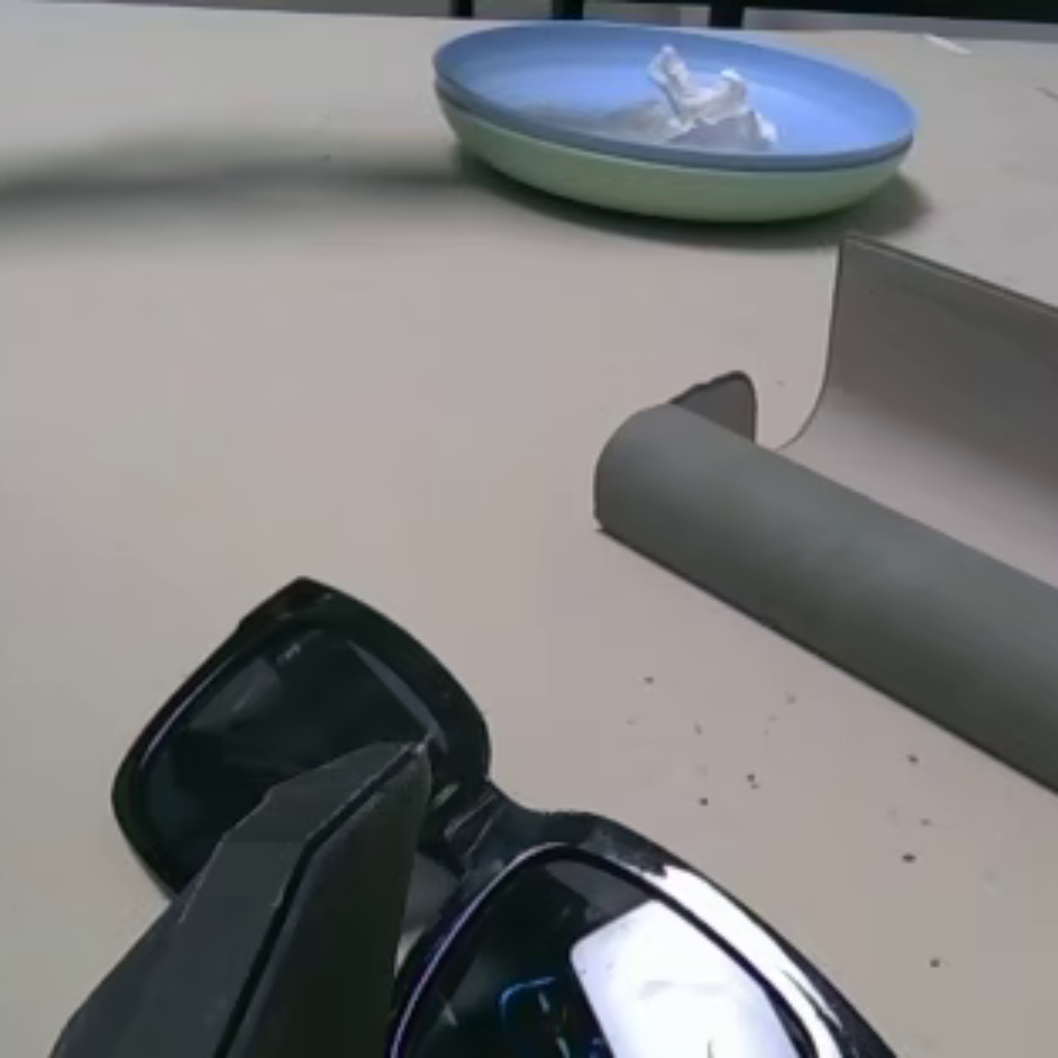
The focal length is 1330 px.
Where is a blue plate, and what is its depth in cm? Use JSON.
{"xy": [544, 82], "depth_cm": 55.8}
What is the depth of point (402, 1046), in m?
0.169
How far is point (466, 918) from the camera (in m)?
0.178
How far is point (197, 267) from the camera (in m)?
0.380
